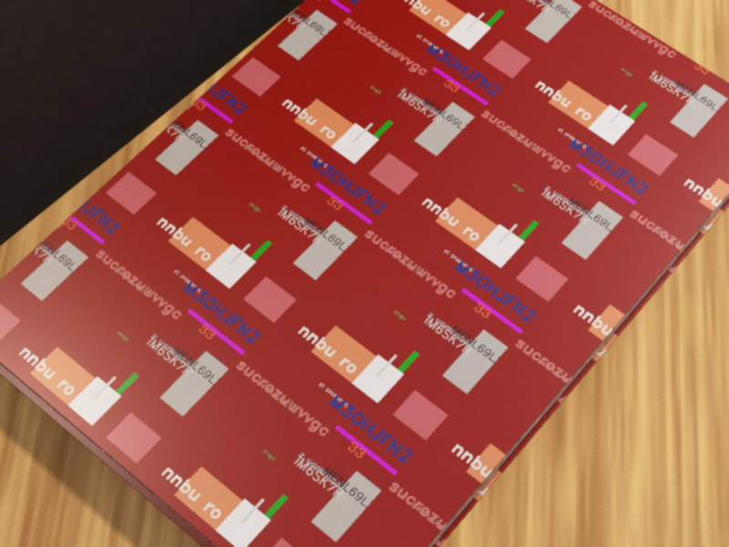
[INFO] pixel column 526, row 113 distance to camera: 43.5 cm.
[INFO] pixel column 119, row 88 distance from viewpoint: 42.5 cm.
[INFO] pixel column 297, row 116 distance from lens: 43.5 cm.
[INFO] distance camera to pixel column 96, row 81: 41.4 cm.
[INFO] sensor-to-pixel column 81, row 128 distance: 42.3 cm.
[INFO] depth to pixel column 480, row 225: 41.7 cm.
